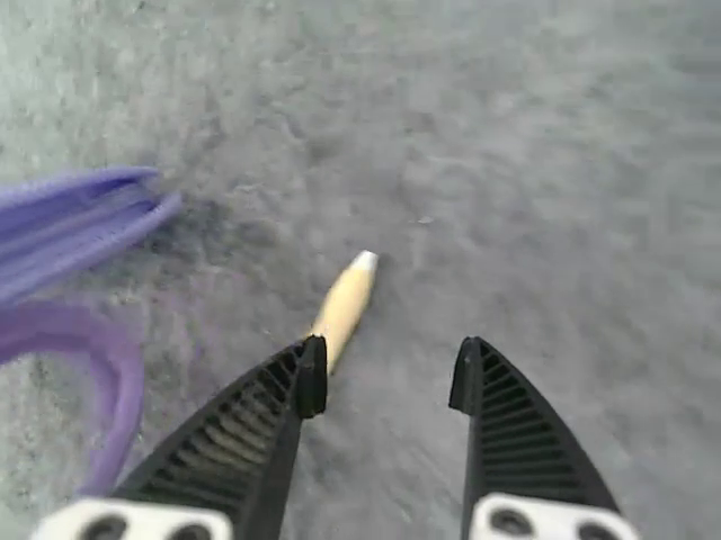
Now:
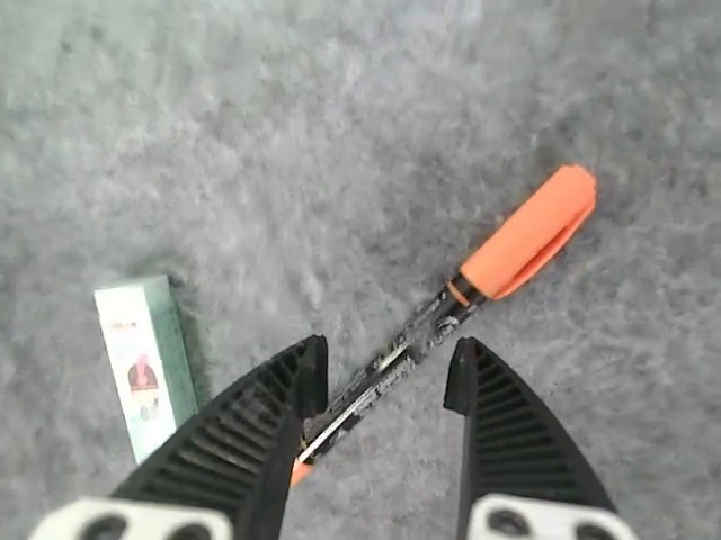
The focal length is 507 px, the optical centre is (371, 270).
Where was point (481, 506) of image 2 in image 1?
on the gripper
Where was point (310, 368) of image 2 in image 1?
on the gripper
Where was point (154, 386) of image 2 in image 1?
out of view
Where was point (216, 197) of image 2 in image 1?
hidden
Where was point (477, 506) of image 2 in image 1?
on the gripper
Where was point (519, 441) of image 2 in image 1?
on the gripper
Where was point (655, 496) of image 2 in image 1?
out of view
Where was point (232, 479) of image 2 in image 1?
on the gripper
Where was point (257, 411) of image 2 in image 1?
on the gripper
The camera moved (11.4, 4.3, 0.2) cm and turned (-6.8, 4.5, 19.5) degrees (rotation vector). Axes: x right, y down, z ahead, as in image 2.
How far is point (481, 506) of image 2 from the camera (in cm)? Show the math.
In image 1: it moves with the camera, so can't triangulate
Estimated depth ≈ 7.5 cm
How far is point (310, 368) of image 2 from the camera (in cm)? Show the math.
In image 1: it moves with the camera, so can't triangulate
Estimated depth ≈ 11.5 cm
